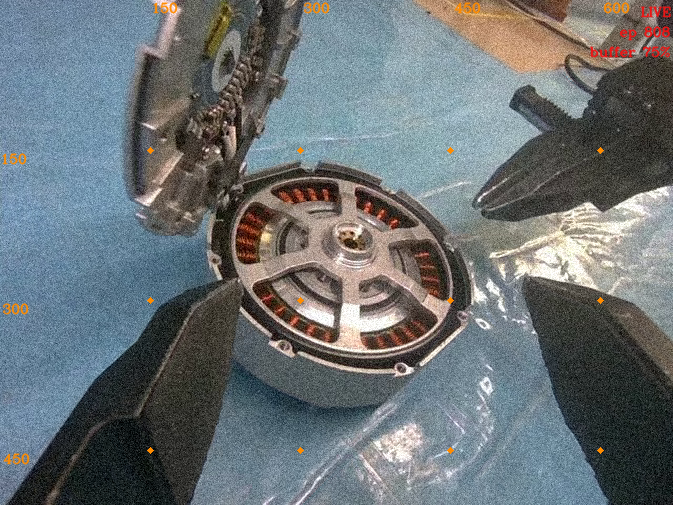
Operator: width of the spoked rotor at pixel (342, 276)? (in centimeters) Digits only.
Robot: 8.1
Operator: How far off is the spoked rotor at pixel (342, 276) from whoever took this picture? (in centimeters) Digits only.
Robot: 13.6
